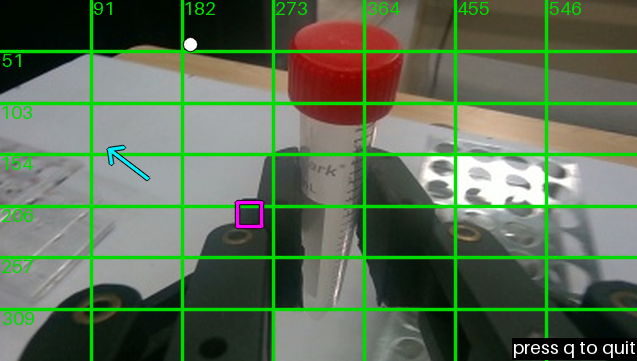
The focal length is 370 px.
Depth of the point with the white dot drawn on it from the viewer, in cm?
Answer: 134.4 cm
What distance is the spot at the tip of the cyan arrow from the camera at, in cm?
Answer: 38.6 cm
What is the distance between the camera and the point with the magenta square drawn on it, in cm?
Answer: 8.2 cm
